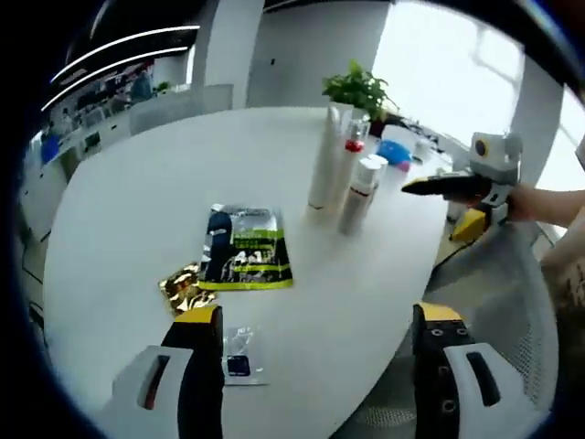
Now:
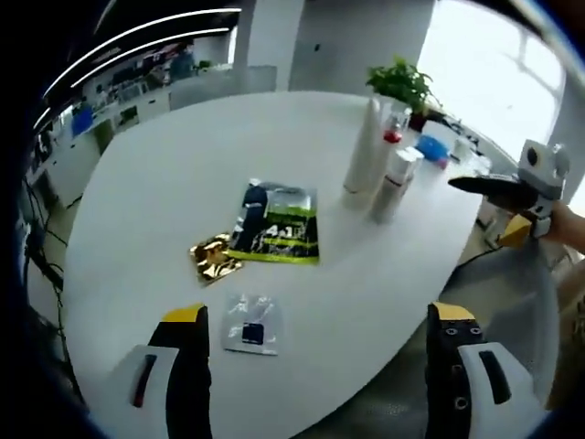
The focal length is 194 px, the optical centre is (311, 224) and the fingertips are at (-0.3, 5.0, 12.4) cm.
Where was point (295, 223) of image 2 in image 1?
[264, 246]
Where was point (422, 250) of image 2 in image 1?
[397, 256]
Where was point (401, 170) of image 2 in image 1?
[367, 179]
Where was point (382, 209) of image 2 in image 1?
[350, 222]
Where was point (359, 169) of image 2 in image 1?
[322, 183]
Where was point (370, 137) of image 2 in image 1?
[331, 149]
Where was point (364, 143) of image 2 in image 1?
[325, 155]
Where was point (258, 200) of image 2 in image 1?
[222, 226]
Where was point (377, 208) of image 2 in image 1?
[344, 222]
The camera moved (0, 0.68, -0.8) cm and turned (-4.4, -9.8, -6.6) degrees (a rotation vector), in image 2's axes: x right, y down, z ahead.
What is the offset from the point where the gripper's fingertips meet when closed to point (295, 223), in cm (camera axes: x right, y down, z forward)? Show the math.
In image 1: (264, 246)
Lens distortion: small
With the camera's turn undone = (264, 246) rotated by (4.4, 9.8, 6.6) degrees = (297, 227)
Disparity in y = 227 - 223 = 4 px, too small to triangulate
Estimated depth ~ 27.9 cm
Right of the camera ~ -2.3 cm
Down from the camera ~ -0.3 cm
Offset = (right, down, depth) - fingertips = (-2.3, -0.3, 27.9) - (-0.3, 5.0, 12.4) = (-2.0, -5.3, 15.5) cm
Between the fingers? no
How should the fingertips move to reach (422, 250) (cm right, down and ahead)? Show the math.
In image 1: (397, 256)
Lens distortion: too large to triangulate
Estimated depth ~ 28.2 cm
Right of the camera ~ 18.4 cm
Down from the camera ~ 4.2 cm
Offset = (right, down, depth) - fingertips = (18.4, 4.2, 28.2) - (-0.3, 5.0, 12.4) = (18.7, -0.8, 15.8) cm
Between the fingers? no
